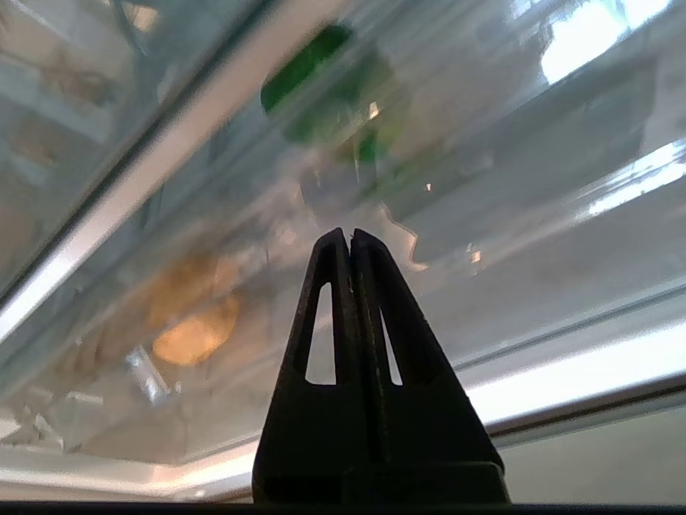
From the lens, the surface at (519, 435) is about 0.247 m away.
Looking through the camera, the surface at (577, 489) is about 0.221 m away.
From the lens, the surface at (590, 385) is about 0.225 m away.
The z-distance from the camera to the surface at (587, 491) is 0.219 m.
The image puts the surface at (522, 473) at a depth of 0.239 m.
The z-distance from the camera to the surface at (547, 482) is 0.230 m.
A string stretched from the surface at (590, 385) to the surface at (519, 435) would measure 0.046 m.
